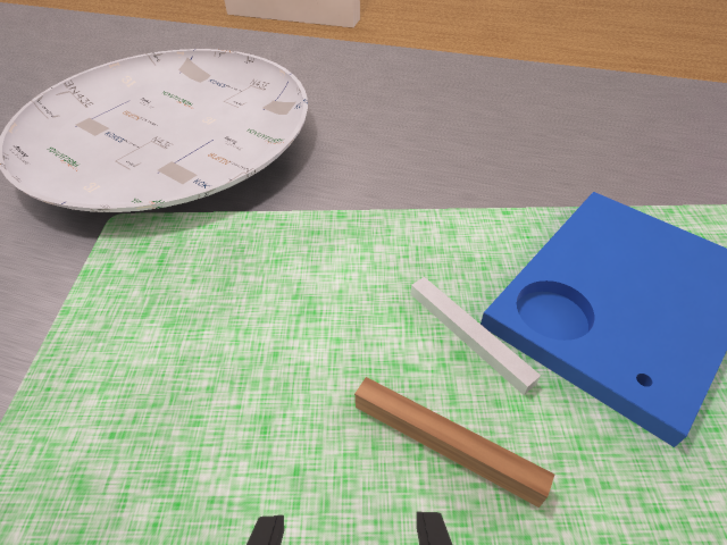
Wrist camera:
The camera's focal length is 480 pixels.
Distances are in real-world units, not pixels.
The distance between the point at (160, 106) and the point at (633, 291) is 0.46 m.
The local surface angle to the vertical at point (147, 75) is 64°.
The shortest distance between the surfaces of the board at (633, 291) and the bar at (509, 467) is 0.06 m.
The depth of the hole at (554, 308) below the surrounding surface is 0.01 m.
